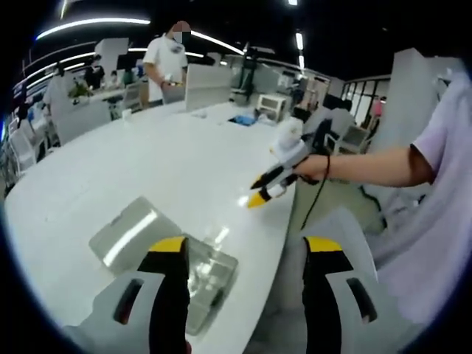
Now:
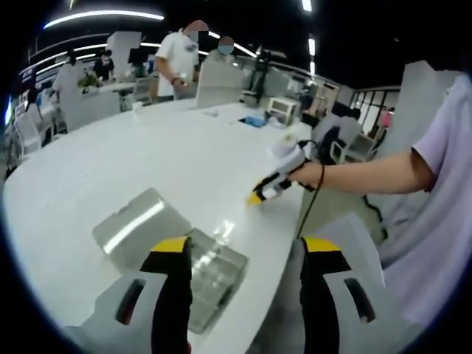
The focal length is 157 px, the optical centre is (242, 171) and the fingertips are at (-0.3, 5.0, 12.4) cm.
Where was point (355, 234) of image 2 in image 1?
[345, 229]
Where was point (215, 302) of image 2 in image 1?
[208, 304]
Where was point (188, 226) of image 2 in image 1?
[179, 232]
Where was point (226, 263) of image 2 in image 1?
[218, 266]
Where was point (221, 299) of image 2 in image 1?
[213, 301]
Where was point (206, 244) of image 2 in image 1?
[197, 248]
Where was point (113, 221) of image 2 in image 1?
[107, 232]
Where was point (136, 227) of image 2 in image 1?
[131, 238]
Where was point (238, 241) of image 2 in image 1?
[229, 244]
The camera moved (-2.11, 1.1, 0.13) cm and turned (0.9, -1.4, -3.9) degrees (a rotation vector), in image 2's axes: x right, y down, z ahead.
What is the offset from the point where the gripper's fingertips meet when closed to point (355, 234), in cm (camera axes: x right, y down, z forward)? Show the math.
Same point in image 1: (345, 229)
Lens distortion: too large to triangulate
Depth ≈ 21.0 cm
Right of the camera ≈ 20.1 cm
Down from the camera ≈ 11.2 cm
Offset = (right, down, depth) − fingertips = (20.1, 11.2, 21.0) − (-0.3, 5.0, 12.4) = (20.4, 6.2, 8.6) cm
Is that point where the fingertips would close? no
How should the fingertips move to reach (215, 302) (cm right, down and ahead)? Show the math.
Same point in image 1: (208, 304)
Lens distortion: too large to triangulate
Depth ≈ 16.3 cm
Right of the camera ≈ -3.8 cm
Down from the camera ≈ 18.5 cm
Offset = (right, down, depth) − fingertips = (-3.8, 18.5, 16.3) − (-0.3, 5.0, 12.4) = (-3.5, 13.5, 3.9) cm
Is that point where the fingertips would close? no
